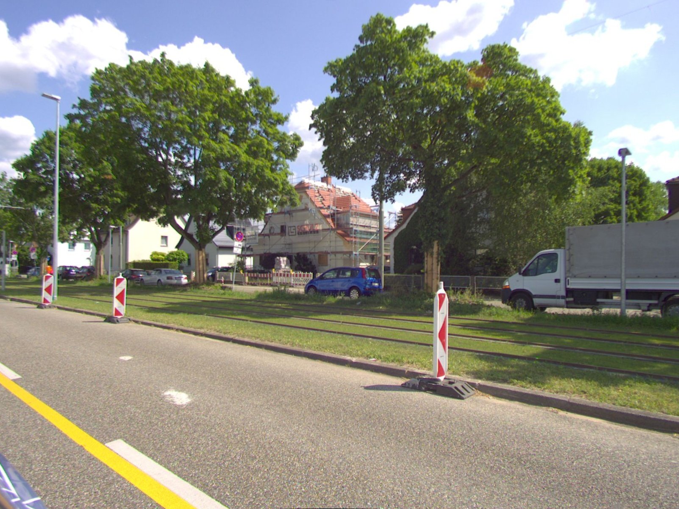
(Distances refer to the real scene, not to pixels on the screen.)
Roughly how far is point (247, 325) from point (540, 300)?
9.38m

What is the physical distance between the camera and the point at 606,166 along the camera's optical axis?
3871cm

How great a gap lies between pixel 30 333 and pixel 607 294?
1537 cm

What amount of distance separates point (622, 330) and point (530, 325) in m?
1.99

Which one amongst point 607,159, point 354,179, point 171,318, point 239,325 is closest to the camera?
point 239,325

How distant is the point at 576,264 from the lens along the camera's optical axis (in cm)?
1318

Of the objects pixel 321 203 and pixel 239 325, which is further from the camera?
pixel 321 203

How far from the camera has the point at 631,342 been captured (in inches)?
336

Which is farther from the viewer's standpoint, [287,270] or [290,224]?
[290,224]

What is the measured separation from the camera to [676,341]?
8.78m

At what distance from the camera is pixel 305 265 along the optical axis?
3800 cm

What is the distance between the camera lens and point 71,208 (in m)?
36.8

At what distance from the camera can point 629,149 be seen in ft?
37.9

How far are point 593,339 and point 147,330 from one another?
9906mm

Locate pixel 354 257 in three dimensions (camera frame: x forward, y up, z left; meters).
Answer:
(38.37, -0.25, -1.31)

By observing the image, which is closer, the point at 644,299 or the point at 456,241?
the point at 644,299

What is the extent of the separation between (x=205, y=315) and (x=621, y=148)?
499 inches

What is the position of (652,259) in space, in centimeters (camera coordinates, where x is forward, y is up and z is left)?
(1201, -13, -876)

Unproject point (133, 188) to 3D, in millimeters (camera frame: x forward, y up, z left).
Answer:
(26561, 4065, 13031)

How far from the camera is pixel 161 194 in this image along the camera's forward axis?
86.8ft

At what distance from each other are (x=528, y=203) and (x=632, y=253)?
8.56 m

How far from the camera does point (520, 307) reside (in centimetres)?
1299

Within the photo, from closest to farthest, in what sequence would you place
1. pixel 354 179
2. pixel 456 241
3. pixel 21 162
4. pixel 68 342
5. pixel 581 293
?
pixel 68 342, pixel 581 293, pixel 354 179, pixel 456 241, pixel 21 162
